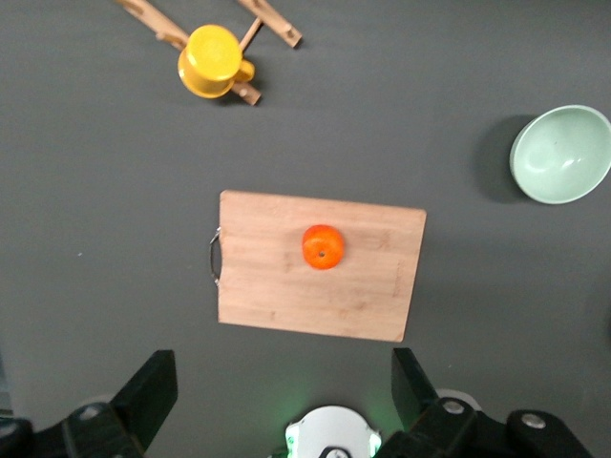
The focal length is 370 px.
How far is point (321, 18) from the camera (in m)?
0.52
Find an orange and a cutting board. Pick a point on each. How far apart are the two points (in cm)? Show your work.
Orange: pixel (323, 240), depth ~ 55.1 cm
Cutting board: pixel (359, 298), depth ~ 63.0 cm
Difference across the image ~ 11.8 cm
Depth difference = 63.0 - 55.1 = 7.9 cm
Total distance = sqrt(difference across the image**2 + depth difference**2) = sqrt(11.8**2 + 7.9**2) = 14.2 cm
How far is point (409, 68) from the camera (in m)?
0.54
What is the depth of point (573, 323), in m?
0.63
